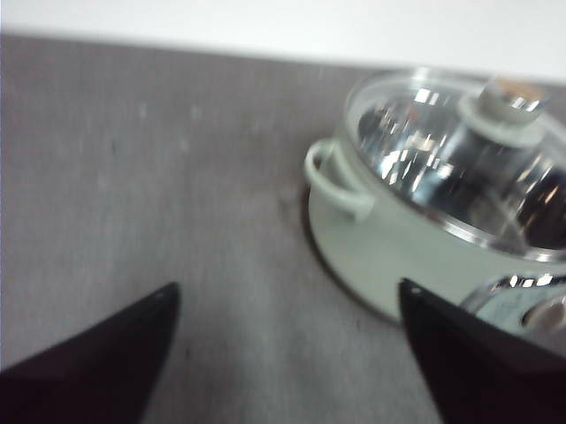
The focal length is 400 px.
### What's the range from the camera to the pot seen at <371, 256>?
Along the camera's viewing axis, the pot seen at <371, 256> is 31.4 cm out.

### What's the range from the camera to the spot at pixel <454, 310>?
Along the camera's viewing axis, the spot at pixel <454, 310> is 10.7 cm out.

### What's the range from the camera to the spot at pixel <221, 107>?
Along the camera's viewing axis, the spot at pixel <221, 107> is 54.7 cm out.

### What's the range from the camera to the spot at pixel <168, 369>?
Along the camera's viewing axis, the spot at pixel <168, 369> is 30.0 cm out.

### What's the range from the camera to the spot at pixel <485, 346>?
Along the camera's viewing axis, the spot at pixel <485, 346> is 8.7 cm out.

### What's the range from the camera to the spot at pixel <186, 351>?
Along the camera's viewing axis, the spot at pixel <186, 351> is 31.2 cm out.

